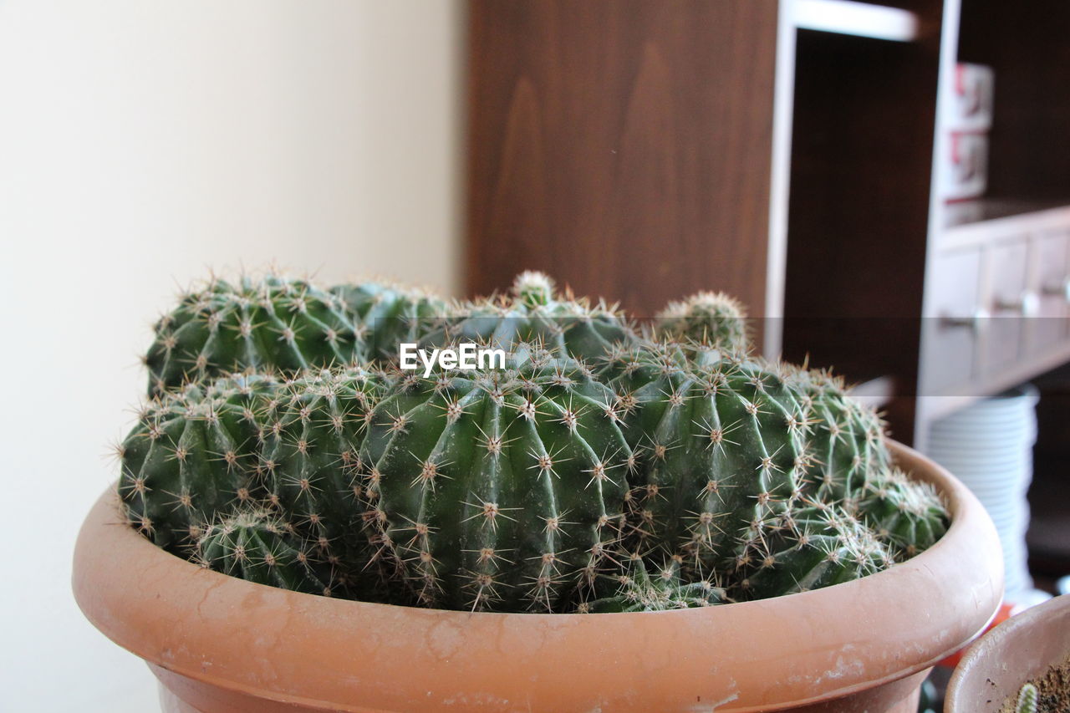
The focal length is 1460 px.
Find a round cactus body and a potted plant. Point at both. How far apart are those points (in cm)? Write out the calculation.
Round cactus body: pixel (496, 484), depth: about 46.7 cm
Potted plant: pixel (523, 518), depth: about 47.0 cm
Difference in the image plane: about 1.4 cm
Depth difference = 47.0 - 46.7 = 0.3 cm
Straight-line distance = sqrt(difference in the image plane^2 + depth difference^2) = sqrt(1.4^2 + 0.3^2) = 1.4 cm
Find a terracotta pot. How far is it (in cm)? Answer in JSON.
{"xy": [542, 650], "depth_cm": 44.6}
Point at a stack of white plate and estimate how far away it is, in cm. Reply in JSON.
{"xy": [996, 468], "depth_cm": 121.4}
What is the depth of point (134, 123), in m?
0.841
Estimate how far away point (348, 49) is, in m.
0.959
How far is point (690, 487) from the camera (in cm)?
50.3
